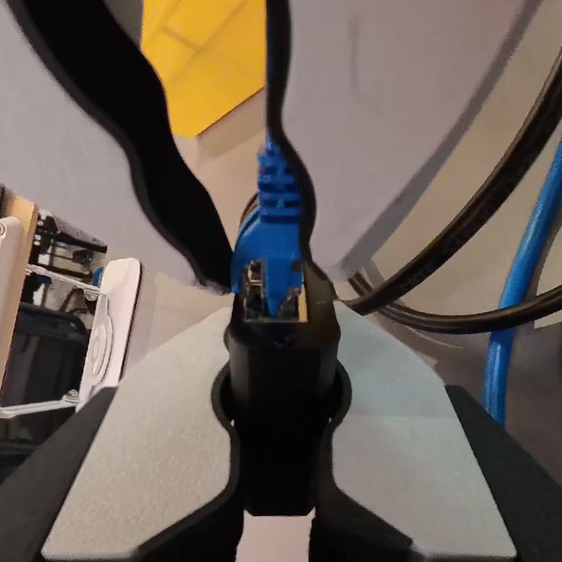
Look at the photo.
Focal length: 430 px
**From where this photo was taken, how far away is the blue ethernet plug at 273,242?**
7.9cm

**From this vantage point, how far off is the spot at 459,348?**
14.7cm

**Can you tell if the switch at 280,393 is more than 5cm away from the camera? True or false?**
True

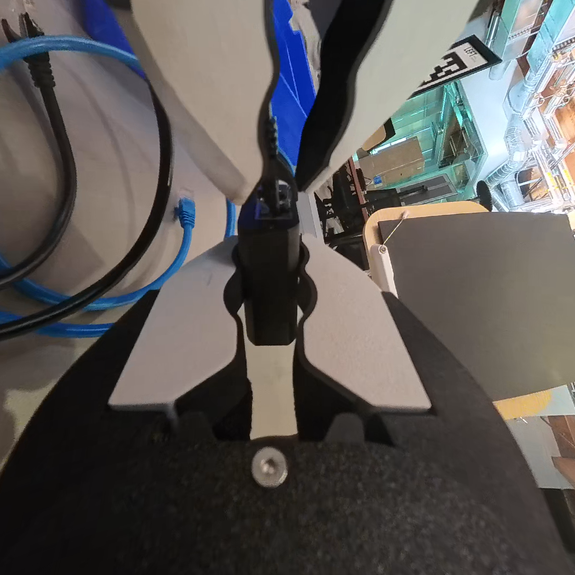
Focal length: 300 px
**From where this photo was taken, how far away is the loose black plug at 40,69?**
13.6cm

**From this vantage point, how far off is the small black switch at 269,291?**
10.6cm

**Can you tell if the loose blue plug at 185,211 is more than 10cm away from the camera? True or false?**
True

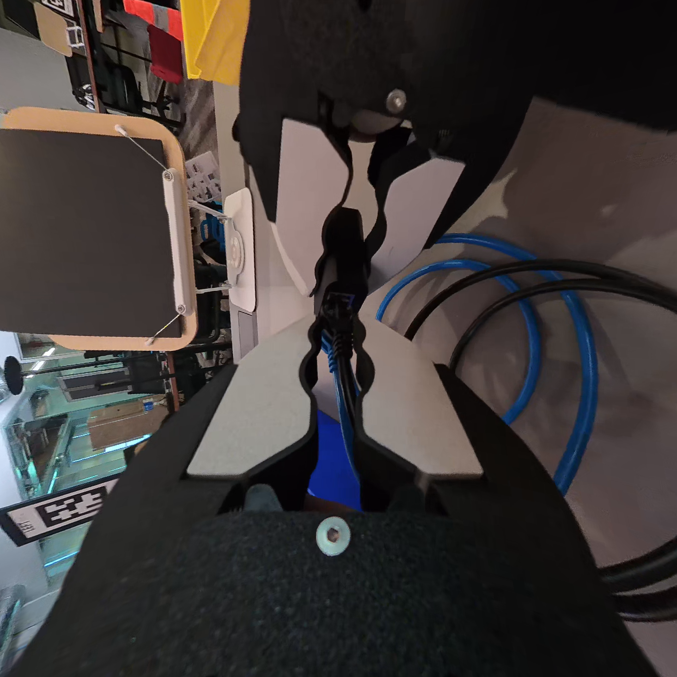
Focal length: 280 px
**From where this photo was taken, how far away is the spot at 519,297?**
17.2cm

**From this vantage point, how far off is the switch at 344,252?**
14.2cm

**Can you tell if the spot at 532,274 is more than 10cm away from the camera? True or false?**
True

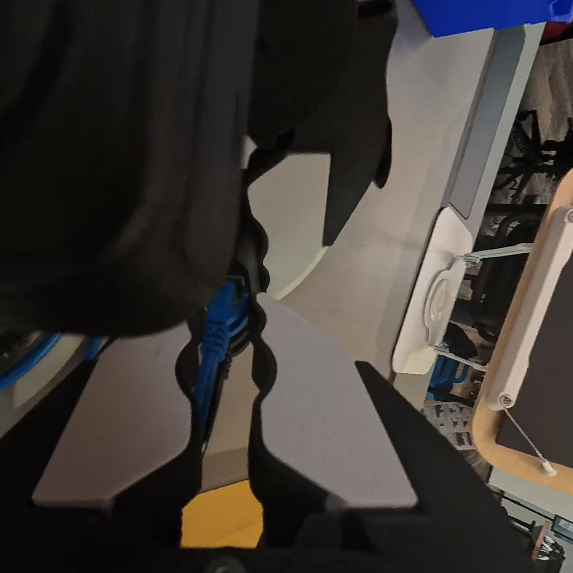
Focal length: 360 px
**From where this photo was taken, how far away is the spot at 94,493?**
5.5cm

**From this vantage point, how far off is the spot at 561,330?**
41.0cm

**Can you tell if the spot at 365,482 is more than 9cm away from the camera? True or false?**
False

